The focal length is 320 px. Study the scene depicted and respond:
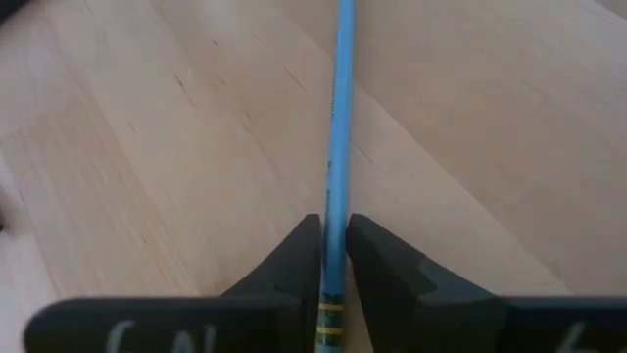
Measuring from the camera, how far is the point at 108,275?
0.10 metres

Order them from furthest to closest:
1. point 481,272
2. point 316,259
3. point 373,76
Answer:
1. point 373,76
2. point 481,272
3. point 316,259

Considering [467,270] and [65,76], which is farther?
[65,76]

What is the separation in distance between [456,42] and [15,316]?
18.0cm

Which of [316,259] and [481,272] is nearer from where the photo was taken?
[316,259]

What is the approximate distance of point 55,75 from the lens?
0.440ft

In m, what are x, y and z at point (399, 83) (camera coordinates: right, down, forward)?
(0.031, -0.034, 0.114)

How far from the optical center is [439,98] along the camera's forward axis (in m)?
0.11

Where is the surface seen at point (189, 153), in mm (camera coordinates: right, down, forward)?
(-45, -9, 115)

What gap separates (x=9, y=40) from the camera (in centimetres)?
14.4

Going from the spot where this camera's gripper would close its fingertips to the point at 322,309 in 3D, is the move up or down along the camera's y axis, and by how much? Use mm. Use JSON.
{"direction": "down", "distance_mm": 19}

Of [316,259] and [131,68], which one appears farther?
[131,68]

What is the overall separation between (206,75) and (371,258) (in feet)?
0.31

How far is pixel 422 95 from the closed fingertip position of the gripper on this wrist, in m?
0.06

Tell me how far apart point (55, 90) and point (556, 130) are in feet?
0.63

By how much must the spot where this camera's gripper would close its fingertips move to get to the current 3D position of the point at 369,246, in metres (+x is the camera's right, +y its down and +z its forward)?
(0.004, -0.001, -0.029)

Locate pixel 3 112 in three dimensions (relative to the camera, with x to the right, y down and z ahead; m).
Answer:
(-0.130, -0.027, 0.131)

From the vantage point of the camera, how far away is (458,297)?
52 millimetres

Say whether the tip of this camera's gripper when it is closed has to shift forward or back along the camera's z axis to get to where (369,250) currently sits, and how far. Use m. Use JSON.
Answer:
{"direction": "back", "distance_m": 0.029}

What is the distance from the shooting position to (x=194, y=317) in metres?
0.04

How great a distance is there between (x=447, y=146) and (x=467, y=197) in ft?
0.06

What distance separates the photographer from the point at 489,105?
0.354 feet

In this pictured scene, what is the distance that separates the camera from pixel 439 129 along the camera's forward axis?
107 mm

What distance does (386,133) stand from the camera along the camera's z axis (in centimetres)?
10.9

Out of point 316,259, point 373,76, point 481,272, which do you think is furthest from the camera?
point 373,76

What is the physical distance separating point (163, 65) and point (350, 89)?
0.256ft

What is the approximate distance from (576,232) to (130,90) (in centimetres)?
16.4
